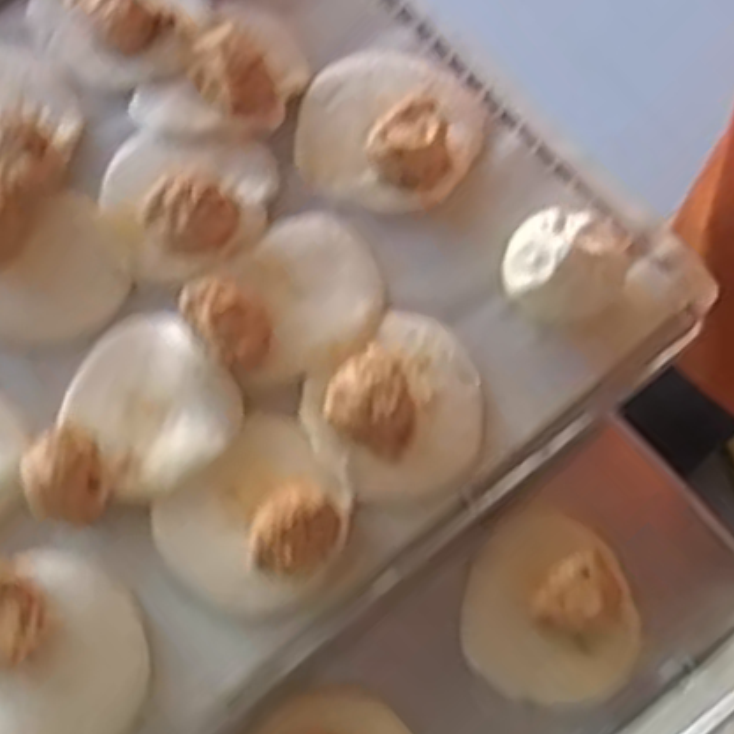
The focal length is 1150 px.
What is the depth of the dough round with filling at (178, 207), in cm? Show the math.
Edge pixels: (99, 195), (275, 195)
Actual span: about 8.9 cm
Apparent span = 275 - 99 = 176 px
Distance from the camera = focal length * actual span / apparent span = 1150 * 8.9 / 176 = 58.2 cm
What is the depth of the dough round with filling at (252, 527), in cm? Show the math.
Edge pixels: (187, 586), (322, 462)
Actual span: about 8.5 cm
Apparent span = sqrt((322 - 187)^2 + (586 - 462)^2) = 183 px
Distance from the camera = focal length * actual span / apparent span = 1150 * 8.5 / 183 = 53.4 cm
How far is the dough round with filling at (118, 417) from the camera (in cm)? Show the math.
Edge pixels: (31, 510), (212, 357)
Actual span: about 11.4 cm
Apparent span = sqrt((212 - 31)^2 + (510 - 357)^2) = 237 px
Distance from the camera = focal length * actual span / apparent span = 1150 * 11.4 / 237 = 55.3 cm
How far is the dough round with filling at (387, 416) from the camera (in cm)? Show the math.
Edge pixels: (325, 462), (465, 348)
Actual span: about 8.6 cm
Apparent span = sqrt((465 - 325)^2 + (462 - 348)^2) = 181 px
Distance from the camera = focal length * actual span / apparent span = 1150 * 8.6 / 181 = 54.6 cm
